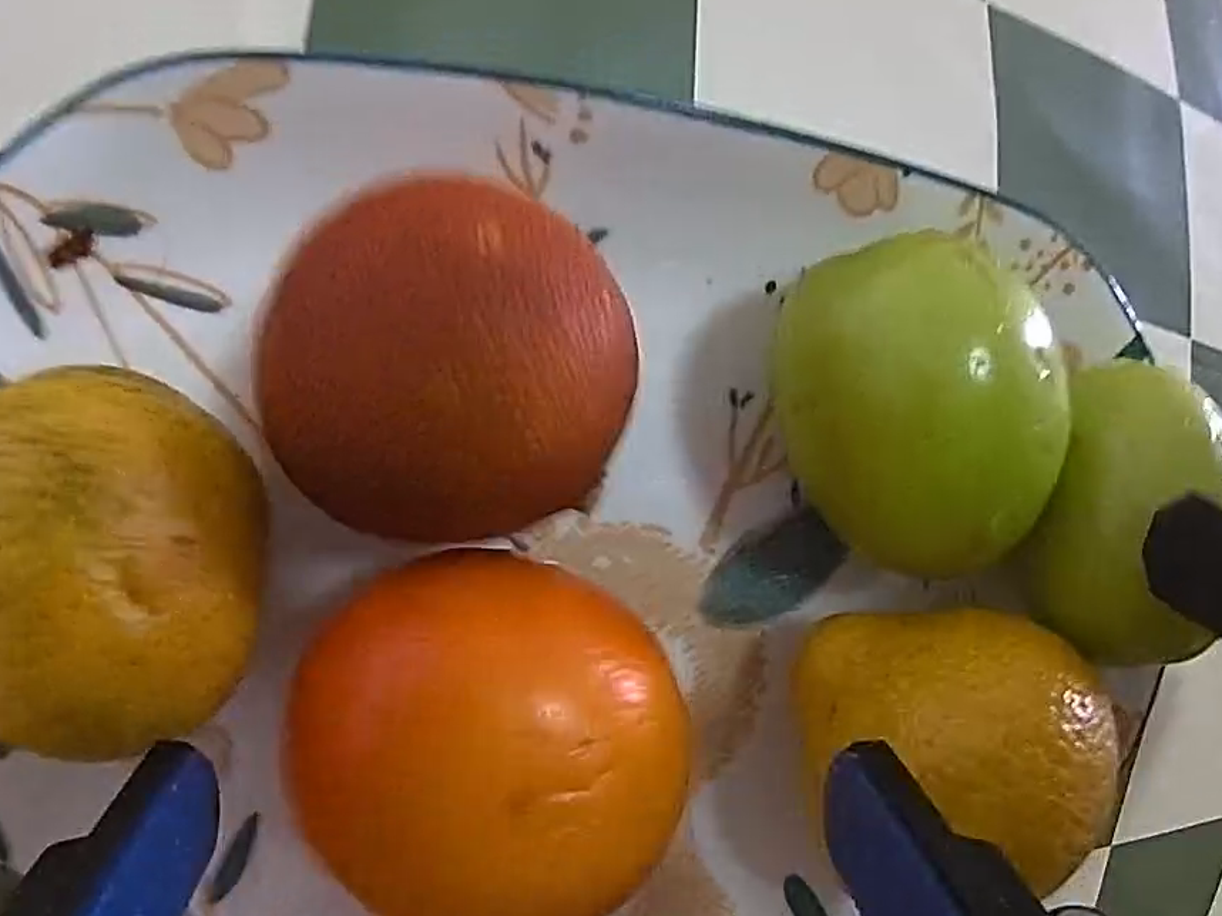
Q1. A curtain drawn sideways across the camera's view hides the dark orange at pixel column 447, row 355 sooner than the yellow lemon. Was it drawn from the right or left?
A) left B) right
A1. A) left

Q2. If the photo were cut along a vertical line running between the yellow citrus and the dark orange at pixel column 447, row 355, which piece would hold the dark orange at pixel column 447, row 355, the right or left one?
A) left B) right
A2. B) right

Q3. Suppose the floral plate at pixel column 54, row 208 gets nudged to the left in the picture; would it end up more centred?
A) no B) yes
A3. A) no

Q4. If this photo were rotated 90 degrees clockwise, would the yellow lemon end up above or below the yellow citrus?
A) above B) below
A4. B) below

